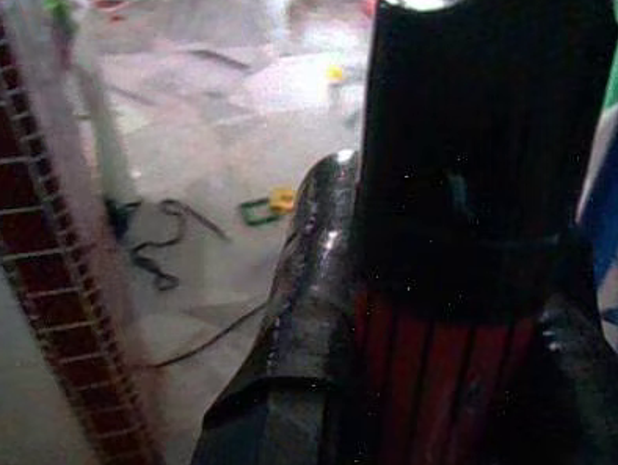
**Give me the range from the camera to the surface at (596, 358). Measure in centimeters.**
6.5

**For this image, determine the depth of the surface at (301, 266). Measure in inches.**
3.1

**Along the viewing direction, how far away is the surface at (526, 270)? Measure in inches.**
2.3

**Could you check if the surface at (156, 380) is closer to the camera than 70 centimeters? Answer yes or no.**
No

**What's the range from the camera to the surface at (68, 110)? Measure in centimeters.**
66.3

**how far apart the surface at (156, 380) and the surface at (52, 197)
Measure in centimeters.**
48.1

